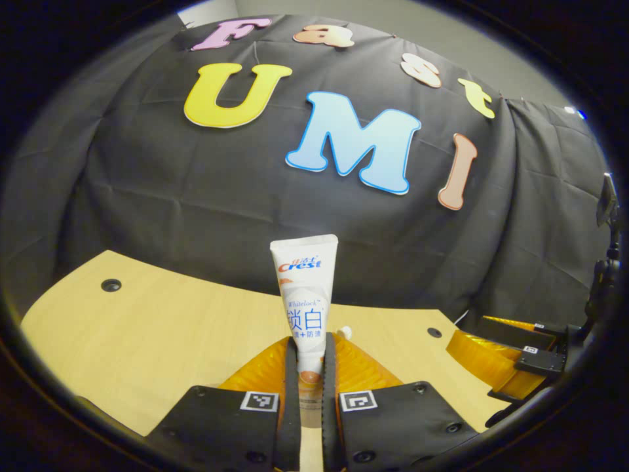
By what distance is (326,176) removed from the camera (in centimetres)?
65.8

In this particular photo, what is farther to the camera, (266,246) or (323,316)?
(266,246)

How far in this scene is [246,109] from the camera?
56.6 centimetres

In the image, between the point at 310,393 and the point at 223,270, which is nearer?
the point at 310,393

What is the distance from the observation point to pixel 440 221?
0.72 m

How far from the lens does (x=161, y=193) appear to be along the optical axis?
0.58 metres

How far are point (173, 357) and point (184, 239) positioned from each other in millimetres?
501

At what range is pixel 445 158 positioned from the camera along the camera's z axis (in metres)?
0.66

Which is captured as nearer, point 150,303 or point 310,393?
point 310,393

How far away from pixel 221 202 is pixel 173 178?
0.696ft

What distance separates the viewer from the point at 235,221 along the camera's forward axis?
0.65 m

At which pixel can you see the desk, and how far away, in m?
(152, 341), 0.249 m

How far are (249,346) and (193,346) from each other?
4.48 inches

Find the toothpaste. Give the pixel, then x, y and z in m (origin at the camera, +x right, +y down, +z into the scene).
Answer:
(304,294), at (-0.005, 0.034, 0.104)

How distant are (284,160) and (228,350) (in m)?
0.61

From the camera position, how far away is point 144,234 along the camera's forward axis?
59.5cm

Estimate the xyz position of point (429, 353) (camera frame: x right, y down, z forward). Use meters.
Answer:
(0.324, 0.365, 0.431)

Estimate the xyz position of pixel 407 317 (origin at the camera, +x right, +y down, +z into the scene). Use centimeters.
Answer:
(32.4, 31.8, 62.5)

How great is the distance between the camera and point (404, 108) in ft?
2.02
